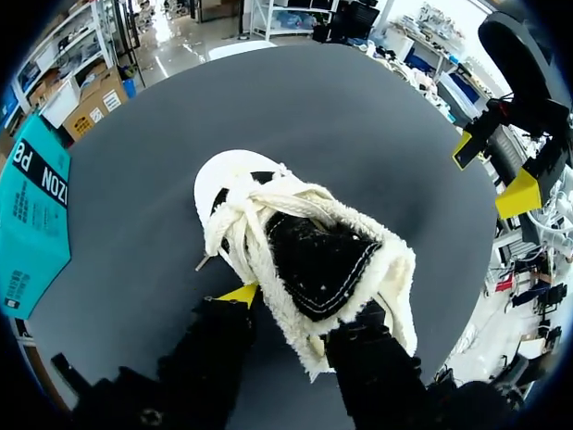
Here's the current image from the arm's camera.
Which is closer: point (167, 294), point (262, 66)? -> Point (167, 294).
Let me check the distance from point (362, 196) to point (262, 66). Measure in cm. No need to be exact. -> 33 cm.
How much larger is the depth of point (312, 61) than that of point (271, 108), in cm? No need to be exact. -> 9 cm.
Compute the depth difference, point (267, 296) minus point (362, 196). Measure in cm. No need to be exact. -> -14 cm.
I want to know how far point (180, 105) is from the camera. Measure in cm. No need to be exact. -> 25 cm.
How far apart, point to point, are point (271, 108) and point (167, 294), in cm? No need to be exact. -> 27 cm.
